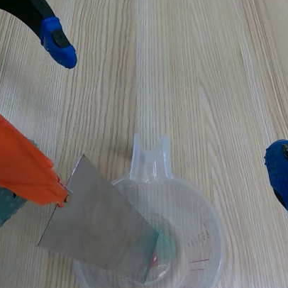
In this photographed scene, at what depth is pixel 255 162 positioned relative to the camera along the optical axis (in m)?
0.292

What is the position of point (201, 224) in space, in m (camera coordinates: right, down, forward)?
(0.041, 0.057, 0.192)

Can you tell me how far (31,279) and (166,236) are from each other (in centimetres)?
11.7

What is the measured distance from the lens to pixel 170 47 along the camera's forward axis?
35.8 centimetres

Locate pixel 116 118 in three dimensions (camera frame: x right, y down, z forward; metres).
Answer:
(-0.029, -0.028, 0.311)

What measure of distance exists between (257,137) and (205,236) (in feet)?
0.533

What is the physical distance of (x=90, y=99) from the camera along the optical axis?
1.050 ft

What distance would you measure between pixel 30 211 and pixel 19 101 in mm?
123

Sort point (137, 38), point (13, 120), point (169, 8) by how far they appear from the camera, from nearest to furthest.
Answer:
1. point (13, 120)
2. point (137, 38)
3. point (169, 8)

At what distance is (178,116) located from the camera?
0.315 metres

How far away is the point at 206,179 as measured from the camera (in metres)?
0.283

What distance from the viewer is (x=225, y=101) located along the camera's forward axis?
326 millimetres

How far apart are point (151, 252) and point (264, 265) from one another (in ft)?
0.354

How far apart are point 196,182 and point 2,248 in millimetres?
184

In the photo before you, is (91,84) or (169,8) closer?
(91,84)

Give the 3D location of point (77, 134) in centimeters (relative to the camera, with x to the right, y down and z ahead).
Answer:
(-6.8, -1.0, 30.0)

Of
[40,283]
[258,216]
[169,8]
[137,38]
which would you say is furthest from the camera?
[169,8]

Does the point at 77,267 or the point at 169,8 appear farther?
the point at 169,8

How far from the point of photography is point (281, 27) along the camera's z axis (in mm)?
384

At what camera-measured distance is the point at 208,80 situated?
338 millimetres

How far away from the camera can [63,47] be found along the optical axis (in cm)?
18.4

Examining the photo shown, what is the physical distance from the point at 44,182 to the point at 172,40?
31.8 cm

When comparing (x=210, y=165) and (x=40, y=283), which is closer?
(x=40, y=283)
